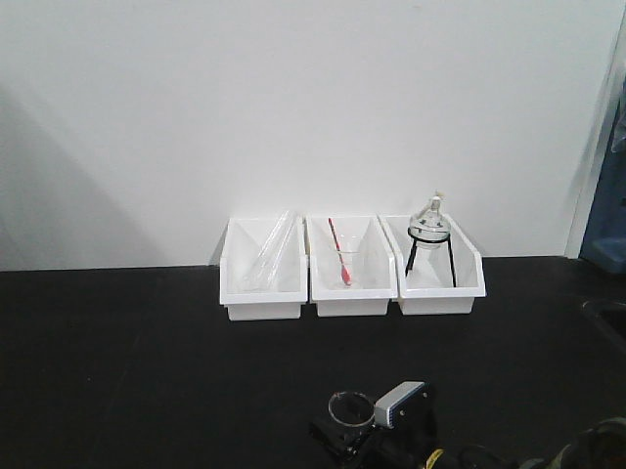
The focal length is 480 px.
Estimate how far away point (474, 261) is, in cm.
89.2
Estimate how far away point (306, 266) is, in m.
0.867
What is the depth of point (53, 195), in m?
0.981
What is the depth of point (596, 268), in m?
1.033
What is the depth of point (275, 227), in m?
1.026
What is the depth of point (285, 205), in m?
1.019
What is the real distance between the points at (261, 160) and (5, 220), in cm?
54.2
